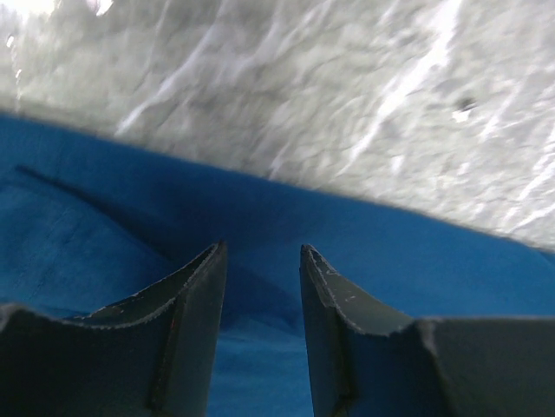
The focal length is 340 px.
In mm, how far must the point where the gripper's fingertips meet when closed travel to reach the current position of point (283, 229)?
21

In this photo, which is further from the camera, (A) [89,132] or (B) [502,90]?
(B) [502,90]

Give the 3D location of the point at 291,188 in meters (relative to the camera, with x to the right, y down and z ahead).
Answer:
(0.007, -0.010, 0.162)

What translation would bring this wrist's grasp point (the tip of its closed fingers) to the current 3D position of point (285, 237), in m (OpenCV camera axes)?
(0.011, -0.004, 0.020)

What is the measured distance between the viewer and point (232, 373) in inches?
7.99

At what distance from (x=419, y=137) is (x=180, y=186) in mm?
127

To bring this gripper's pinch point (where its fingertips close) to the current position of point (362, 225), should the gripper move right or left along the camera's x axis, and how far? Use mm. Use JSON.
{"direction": "right", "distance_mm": 54}

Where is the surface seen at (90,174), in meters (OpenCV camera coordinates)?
(-0.067, -0.013, 0.122)

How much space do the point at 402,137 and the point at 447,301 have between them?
0.151 metres

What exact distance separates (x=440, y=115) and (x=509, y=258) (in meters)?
0.155

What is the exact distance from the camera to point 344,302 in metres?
0.084

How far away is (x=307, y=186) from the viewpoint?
167 millimetres

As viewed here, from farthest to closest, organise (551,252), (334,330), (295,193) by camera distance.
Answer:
(551,252), (295,193), (334,330)

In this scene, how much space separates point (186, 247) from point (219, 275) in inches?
1.04

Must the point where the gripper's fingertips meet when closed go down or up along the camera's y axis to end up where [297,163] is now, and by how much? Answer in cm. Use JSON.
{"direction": "up", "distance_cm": 4.0}

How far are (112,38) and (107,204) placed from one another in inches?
2.27

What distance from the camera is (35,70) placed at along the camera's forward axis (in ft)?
0.350

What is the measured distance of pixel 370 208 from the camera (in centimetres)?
18.8

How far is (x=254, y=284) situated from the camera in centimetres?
17.4

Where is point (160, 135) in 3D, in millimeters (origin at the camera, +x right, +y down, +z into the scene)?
(-44, -29, 130)

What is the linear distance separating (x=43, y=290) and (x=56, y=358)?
4.05 inches

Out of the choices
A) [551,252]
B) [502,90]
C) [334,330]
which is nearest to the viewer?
[334,330]

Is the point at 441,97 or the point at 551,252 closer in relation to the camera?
the point at 441,97

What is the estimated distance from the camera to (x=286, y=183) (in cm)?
16.1

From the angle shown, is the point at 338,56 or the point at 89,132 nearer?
the point at 89,132

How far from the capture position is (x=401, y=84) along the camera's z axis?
16.2 cm

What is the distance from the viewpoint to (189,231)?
0.145 metres
